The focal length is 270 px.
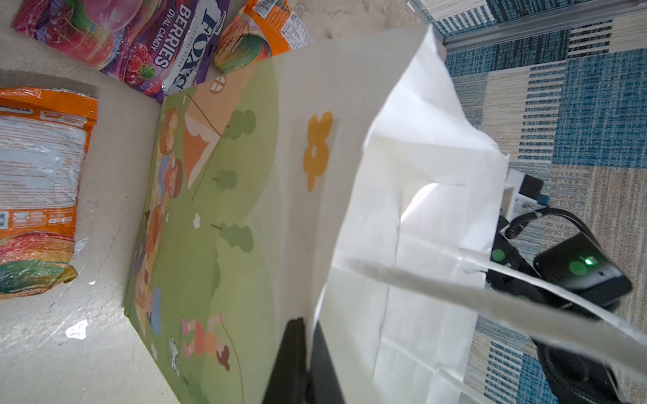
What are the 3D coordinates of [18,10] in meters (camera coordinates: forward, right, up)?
(0.178, -0.235, 0.138)

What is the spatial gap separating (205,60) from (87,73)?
103 mm

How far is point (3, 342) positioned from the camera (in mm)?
208

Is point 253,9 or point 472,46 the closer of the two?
point 253,9

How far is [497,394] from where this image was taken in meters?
0.701

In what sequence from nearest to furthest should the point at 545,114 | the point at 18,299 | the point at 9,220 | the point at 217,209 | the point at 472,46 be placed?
the point at 217,209, the point at 9,220, the point at 18,299, the point at 545,114, the point at 472,46

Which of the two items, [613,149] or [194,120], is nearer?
[194,120]

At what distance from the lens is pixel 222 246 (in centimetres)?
13.5

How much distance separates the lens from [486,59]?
71.6 cm

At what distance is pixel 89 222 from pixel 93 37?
15.0 cm

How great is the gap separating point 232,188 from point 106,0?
18.2 centimetres

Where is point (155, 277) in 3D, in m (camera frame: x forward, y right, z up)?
(0.204, -0.131, -0.054)

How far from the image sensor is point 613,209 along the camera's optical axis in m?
0.571

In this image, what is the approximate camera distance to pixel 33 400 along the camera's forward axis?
22.9cm

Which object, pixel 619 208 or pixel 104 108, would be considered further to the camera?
pixel 619 208

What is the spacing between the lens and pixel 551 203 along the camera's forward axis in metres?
0.632

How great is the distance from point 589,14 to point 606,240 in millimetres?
436

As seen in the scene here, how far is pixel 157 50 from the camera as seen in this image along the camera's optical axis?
213 mm

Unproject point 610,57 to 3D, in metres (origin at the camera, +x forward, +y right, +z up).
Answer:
(0.570, 0.575, 0.274)

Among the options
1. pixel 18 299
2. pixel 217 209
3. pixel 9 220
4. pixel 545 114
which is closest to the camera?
pixel 217 209

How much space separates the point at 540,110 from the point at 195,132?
30.07 inches

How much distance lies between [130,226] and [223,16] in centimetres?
21.9

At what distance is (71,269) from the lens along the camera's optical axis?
8.39 inches
